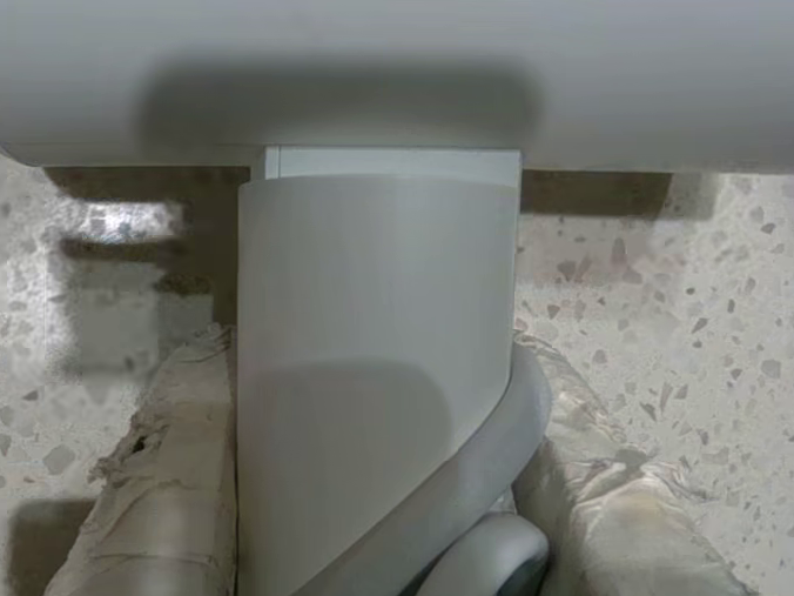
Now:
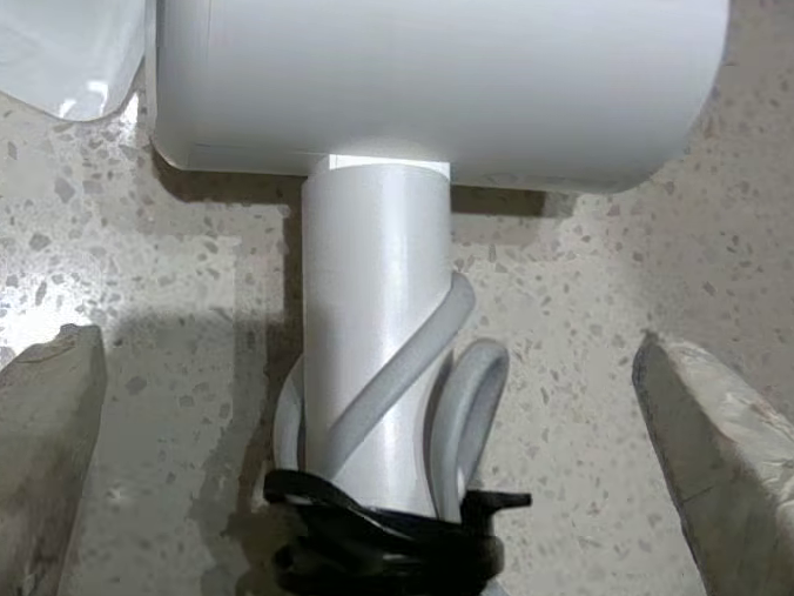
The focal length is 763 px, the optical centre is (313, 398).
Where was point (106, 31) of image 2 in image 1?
out of view
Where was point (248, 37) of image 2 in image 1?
out of view
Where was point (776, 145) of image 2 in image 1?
out of view
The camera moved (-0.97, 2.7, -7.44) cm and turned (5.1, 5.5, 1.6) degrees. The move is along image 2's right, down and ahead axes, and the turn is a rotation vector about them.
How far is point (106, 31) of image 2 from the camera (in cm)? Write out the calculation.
Same point in image 1: out of view, so can't triangulate
Depth ≈ 19.7 cm
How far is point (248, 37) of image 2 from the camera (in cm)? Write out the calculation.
Same point in image 1: out of view, so can't triangulate
Depth ≈ 14.4 cm
